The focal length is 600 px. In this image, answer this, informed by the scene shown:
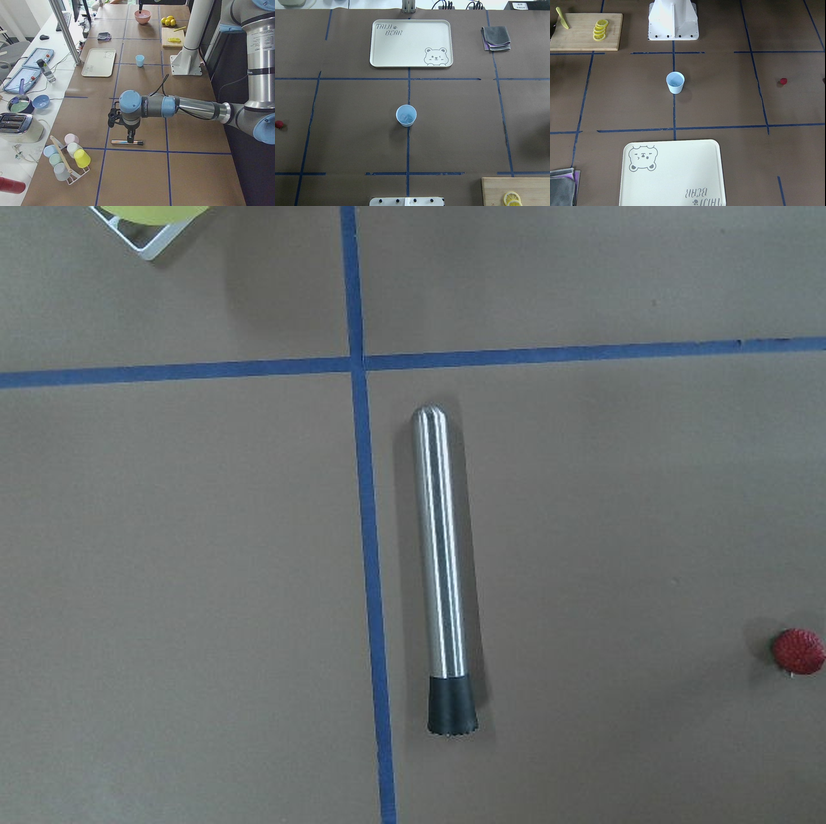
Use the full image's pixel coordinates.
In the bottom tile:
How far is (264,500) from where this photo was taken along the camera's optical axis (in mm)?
388

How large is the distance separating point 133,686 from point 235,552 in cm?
10.5

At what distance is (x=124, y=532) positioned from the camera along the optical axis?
0.38 metres

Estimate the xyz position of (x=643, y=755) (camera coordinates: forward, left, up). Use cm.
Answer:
(40.9, -15.6, -16.2)

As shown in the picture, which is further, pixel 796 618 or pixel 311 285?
pixel 796 618

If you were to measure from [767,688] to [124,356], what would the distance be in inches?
19.10

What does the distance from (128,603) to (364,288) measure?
0.25 m

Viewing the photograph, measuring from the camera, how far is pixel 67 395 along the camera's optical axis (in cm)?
37.8

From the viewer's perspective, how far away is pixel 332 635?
391mm

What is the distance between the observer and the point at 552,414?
15.96 inches

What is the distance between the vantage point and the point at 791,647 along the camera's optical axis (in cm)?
39.8

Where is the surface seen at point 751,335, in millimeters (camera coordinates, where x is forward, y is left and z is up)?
(418, -235, 128)

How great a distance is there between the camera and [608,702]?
40.7 centimetres

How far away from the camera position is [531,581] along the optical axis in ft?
1.32

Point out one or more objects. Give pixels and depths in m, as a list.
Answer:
- steel muddler [441,572]: 0.383 m

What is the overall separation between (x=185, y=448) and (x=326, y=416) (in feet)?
0.30
